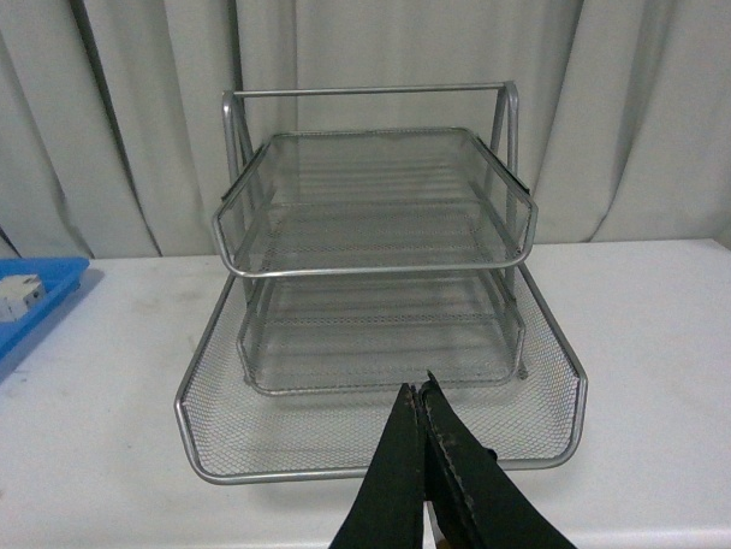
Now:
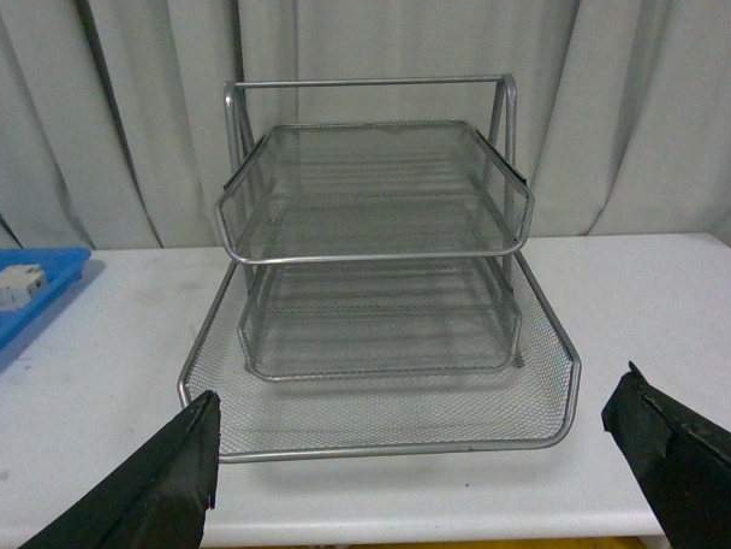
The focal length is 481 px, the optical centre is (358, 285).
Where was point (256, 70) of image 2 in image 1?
[255, 78]
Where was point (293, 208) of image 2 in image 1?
[293, 217]
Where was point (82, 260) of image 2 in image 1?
[80, 270]
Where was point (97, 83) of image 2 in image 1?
[96, 92]
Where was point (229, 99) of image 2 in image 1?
[227, 108]
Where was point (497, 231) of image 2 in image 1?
[499, 241]
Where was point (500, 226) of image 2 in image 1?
[503, 236]
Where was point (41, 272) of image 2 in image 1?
[39, 282]
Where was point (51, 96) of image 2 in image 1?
[48, 106]
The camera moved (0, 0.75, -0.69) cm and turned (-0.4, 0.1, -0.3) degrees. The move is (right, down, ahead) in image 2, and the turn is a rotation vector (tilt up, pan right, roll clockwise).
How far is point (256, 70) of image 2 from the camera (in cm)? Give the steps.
Match in image 1: (255, 78)
Lens distortion: small
Without the rotation = (255, 78) rotated by (0.4, -0.1, 0.3) degrees = (255, 73)
Shift in y = 73 - 70 = 3 px, too small to triangulate
Depth by eye ≈ 59.1 cm
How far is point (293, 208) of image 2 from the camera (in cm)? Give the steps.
Match in image 1: (293, 217)
Lens distortion: small
Without the rotation = (293, 217) rotated by (0.4, -0.1, 0.3) degrees = (292, 213)
Shift in y = 213 - 208 = 5 px, too small to triangulate
Depth by eye ≈ 63.7 cm
